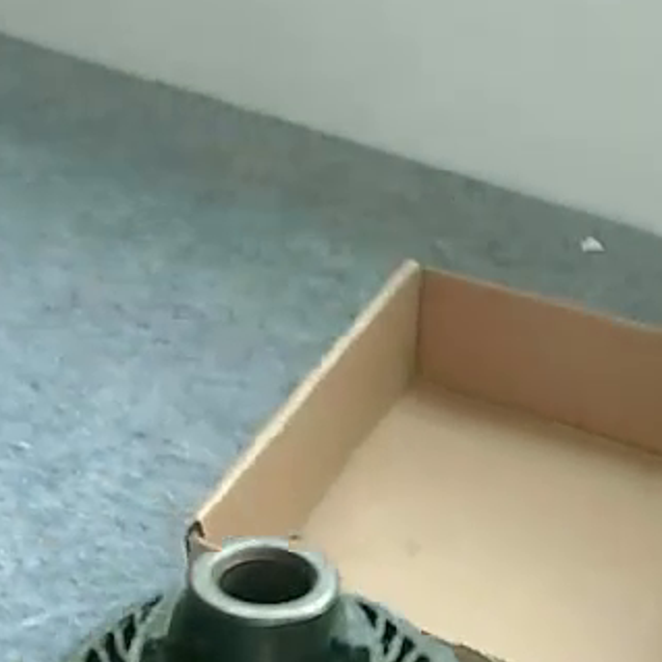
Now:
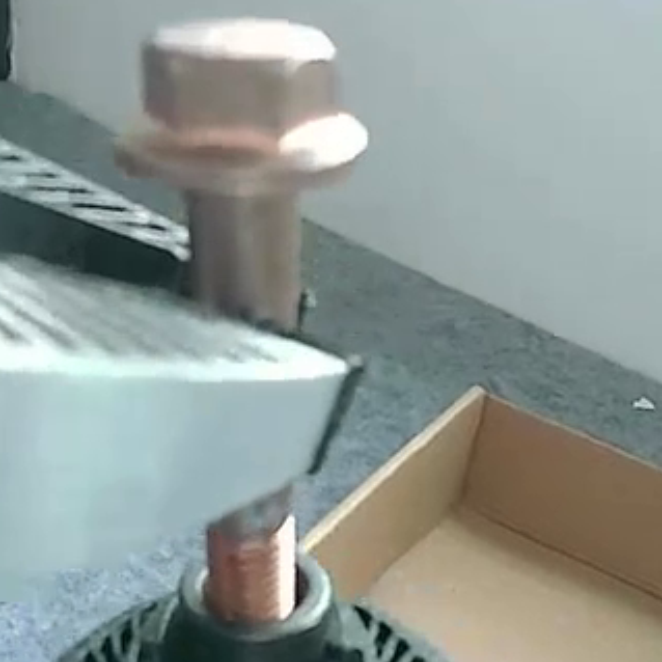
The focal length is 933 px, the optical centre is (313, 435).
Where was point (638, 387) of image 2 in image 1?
[584, 227]
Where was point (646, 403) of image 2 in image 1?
[593, 244]
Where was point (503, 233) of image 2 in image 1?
[432, 89]
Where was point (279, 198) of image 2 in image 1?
moved
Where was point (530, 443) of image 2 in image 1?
[474, 310]
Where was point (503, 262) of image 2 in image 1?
[437, 119]
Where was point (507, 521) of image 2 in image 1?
[464, 389]
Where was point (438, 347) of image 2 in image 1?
[383, 219]
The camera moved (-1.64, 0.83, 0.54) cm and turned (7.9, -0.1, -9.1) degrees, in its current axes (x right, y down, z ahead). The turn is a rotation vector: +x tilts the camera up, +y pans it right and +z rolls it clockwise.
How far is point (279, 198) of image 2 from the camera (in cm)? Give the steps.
Same point in image 1: it moved, so can't triangulate
Estimated depth ~ 8.0 cm
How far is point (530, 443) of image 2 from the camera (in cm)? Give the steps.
Same point in image 1: (474, 310)
Lens distortion: small
Corrected for the turn = (474, 310) rotated by (-7.9, 0.1, 9.1) degrees = (482, 466)
Shift in x = 482 - 530 = -48 px
Pixels from centre = 482 - 313 = 169 px
Depth = (focal length * move right - pixels from centre * move ahead) / shift = (933 * (-1.64) - 169 * 0.54) / (-48) = (-1530.12 - 91.26) / (-48) = -1621.38 / (-48) = 33.8 cm
